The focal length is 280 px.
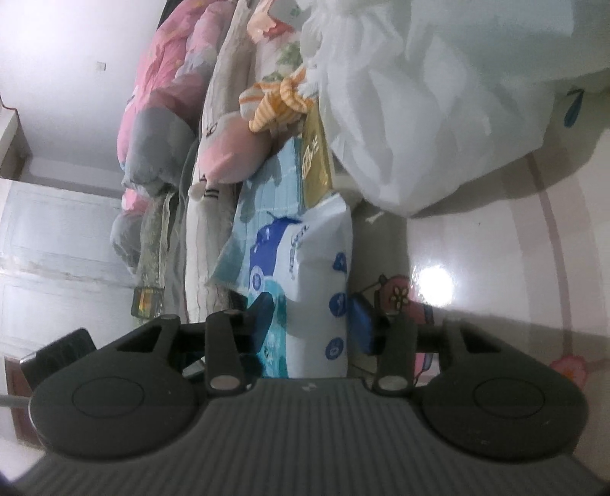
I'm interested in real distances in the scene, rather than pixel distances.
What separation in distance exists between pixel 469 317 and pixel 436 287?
0.021m

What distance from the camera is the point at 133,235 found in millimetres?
804

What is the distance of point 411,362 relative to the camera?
6.5 centimetres

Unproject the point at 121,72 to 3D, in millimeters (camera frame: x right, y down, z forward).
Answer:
(-1698, -1479, 1747)

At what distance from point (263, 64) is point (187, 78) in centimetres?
29.9

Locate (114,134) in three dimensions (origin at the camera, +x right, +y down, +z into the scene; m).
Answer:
(-2.220, -1.165, 2.427)

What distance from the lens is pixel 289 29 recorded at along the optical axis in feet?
0.983

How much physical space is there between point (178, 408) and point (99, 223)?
10.358 ft

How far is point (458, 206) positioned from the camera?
4.44 inches

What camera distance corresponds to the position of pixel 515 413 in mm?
40

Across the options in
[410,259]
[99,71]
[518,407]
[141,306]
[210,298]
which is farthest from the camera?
[99,71]

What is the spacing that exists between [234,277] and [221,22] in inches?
32.23

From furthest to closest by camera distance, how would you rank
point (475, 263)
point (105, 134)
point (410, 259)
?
1. point (105, 134)
2. point (410, 259)
3. point (475, 263)

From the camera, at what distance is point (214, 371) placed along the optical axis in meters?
0.060

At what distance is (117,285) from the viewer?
2.250m

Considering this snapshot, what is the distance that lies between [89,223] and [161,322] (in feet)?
10.272

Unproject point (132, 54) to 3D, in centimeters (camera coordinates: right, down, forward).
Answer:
(-150.2, -153.9, 161.4)

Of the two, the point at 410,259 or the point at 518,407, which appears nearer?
the point at 518,407

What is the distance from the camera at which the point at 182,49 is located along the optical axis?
0.945 meters

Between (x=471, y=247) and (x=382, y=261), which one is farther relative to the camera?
(x=382, y=261)

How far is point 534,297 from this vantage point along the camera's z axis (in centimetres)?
8.0

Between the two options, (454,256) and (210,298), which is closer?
(454,256)
